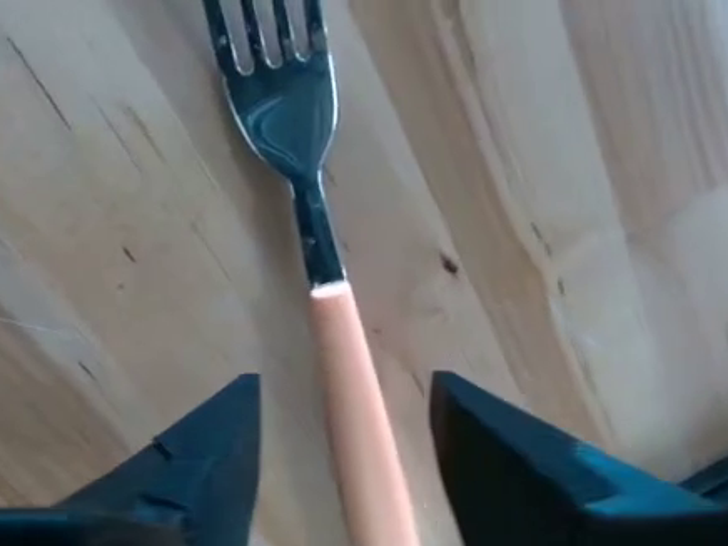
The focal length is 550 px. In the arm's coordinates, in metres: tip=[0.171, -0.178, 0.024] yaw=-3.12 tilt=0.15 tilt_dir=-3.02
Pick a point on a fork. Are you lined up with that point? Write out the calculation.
Fork: at (324, 318)
Where the gripper would land: (319, 328)
Offset right in the picture ≈ 0.002 m
Offset up in the picture ≈ 0.003 m
Picture right, in the arm's axes = (cos(yaw), sin(yaw)) = (cos(-3.12), sin(-3.12)) = (-1.000, -0.022)
Picture up, in the arm's axes = (-sin(yaw), cos(yaw)) = (0.022, -1.000)
Move = offset right * picture right + offset up * picture up = 0.002 * (-1.000, -0.022) + 0.003 * (0.022, -1.000) = (-0.002, -0.003) m
Target = tip + move = (0.171, -0.178) + (-0.002, -0.003) = (0.169, -0.181) m
Length of the move = sqrt((-0.002)^2 + (-0.003)^2) = 0.004 m
Lined up (within 0.02 m)? 0.004 < 0.02, so yes
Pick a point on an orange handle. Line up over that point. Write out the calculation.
Orange handle: at (361, 451)
Where the gripper would land: (319, 328)
Offset right in the picture ≈ 0.012 m
Offset up in the picture ≈ -0.037 m
Picture right, in the arm's axes = (cos(yaw), sin(yaw)) = (cos(-3.12), sin(-3.12)) = (-1.000, -0.022)
Picture up, in the arm's axes = (-sin(yaw), cos(yaw)) = (0.022, -1.000)
Move = offset right * picture right + offset up * picture up = 0.012 * (-1.000, -0.022) + (-0.037) * (0.022, -1.000) = (-0.013, 0.037) m
Target = tip + move = (0.171, -0.178) + (-0.013, 0.037) = (0.158, -0.141) m
Length of the move = sqrt((-0.013)^2 + 0.037^2) = 0.039 m
Lined up already (within 0.02 m)? 0.039 >= 0.02, so no
